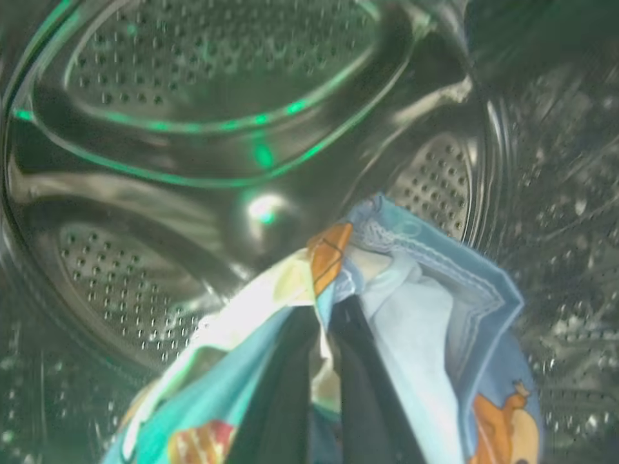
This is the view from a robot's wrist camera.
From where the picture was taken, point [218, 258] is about 33.9 cm away.
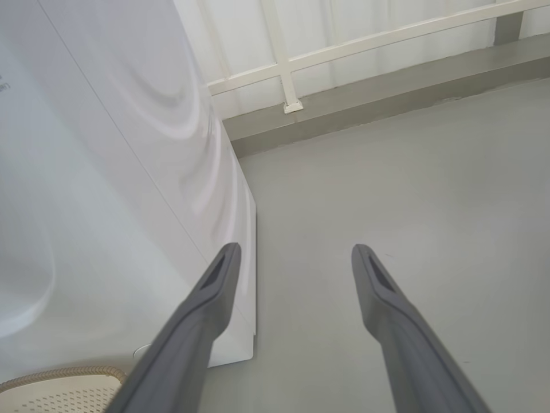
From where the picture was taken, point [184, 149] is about 40.7 cm away.
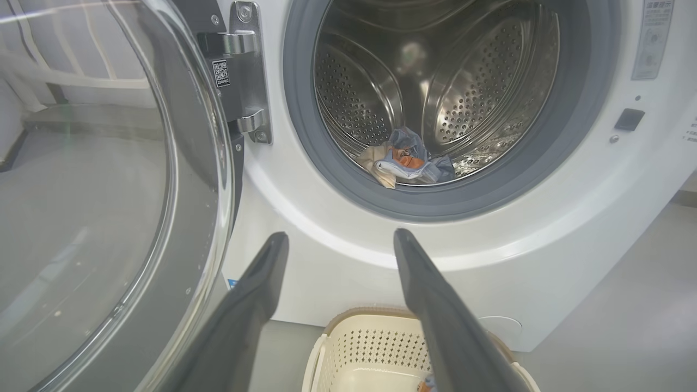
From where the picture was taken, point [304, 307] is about 53.6 cm away.
